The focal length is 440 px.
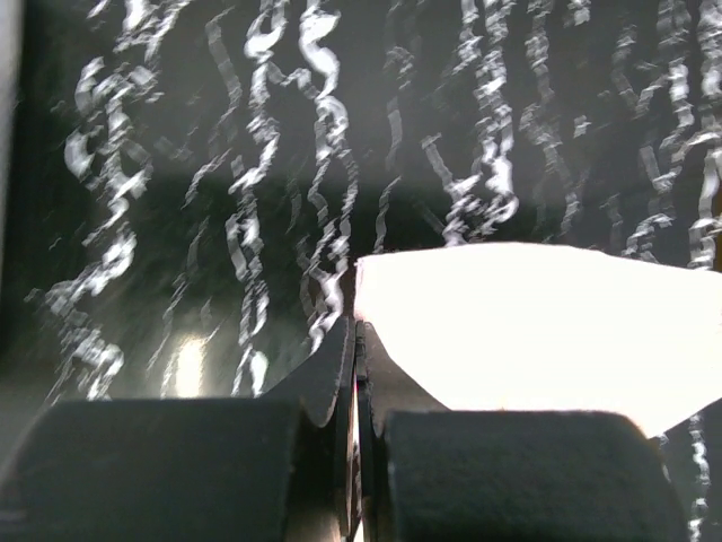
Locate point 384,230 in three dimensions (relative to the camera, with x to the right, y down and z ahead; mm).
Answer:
(16, -33, 334)

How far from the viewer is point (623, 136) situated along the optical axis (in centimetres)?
36.8

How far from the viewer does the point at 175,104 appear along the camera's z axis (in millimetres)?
311

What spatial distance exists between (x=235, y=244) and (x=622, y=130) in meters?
0.330

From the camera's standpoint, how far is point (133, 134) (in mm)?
306

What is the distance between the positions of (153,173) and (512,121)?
10.87 inches

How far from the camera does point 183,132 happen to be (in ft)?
1.023

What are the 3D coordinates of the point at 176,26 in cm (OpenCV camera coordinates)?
(-13.3, -17.8, 31.2)

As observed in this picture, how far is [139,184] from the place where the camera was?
0.307 metres

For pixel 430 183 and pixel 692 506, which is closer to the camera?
pixel 430 183

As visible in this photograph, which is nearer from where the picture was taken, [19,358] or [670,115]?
[19,358]

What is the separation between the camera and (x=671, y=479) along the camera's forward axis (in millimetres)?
370

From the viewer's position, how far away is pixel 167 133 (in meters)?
0.310

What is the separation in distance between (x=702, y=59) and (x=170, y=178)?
0.454m

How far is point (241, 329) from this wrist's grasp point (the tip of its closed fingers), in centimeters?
18.8

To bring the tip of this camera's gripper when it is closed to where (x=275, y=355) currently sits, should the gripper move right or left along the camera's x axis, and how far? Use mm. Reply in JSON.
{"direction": "left", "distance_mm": 61}

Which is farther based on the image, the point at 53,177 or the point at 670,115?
the point at 670,115

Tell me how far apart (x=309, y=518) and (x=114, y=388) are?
0.988 feet

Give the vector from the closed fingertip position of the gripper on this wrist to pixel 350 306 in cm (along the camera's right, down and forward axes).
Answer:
(-0.7, 0.4, 18.0)

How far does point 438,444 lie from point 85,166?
0.345m

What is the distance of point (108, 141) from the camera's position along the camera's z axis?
0.997ft

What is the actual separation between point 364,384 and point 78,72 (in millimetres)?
331

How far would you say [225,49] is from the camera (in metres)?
0.317

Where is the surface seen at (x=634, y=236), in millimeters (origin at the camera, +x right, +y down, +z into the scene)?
(229, -33, 367)

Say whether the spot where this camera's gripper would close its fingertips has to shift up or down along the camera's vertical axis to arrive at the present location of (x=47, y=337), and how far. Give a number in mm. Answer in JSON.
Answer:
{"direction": "down", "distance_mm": 23}
